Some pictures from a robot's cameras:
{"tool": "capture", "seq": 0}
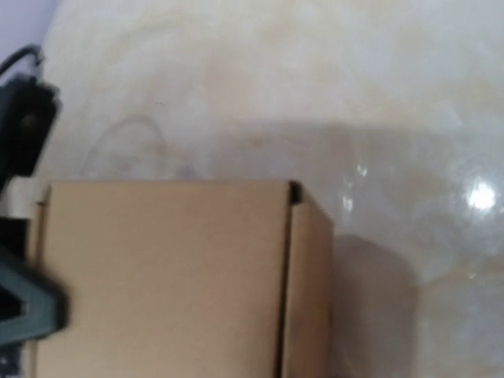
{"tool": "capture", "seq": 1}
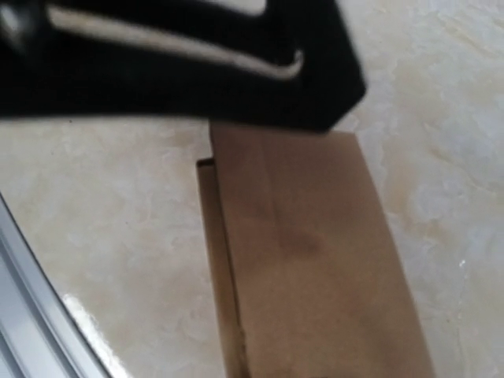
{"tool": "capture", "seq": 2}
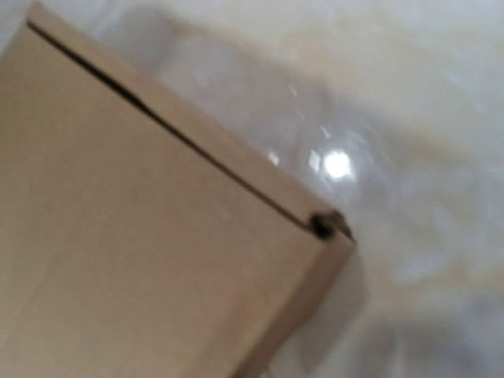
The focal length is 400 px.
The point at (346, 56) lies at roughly 13.3 cm from the camera.
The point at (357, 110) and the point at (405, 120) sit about 1.6 cm from each other.
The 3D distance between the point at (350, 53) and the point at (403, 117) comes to 2.9 cm.
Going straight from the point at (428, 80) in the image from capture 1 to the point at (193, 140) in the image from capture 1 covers 18.8 cm.
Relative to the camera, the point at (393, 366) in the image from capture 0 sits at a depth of 15.6 cm.
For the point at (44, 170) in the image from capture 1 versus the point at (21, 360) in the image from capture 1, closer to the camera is the point at (21, 360) in the image from capture 1.
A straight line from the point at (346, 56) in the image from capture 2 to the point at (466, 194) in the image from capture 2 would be 6.1 cm long.
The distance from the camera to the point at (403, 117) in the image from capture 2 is 12.3 cm.
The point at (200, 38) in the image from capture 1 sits 10.6 cm from the camera.
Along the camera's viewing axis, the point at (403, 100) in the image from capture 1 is 28.6 cm out.
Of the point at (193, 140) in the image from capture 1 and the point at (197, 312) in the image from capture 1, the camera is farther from the point at (193, 140) in the image from capture 1.
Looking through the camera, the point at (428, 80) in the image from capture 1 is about 29.4 cm away.
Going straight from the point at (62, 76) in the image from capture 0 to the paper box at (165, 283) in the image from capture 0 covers 49.6 cm.
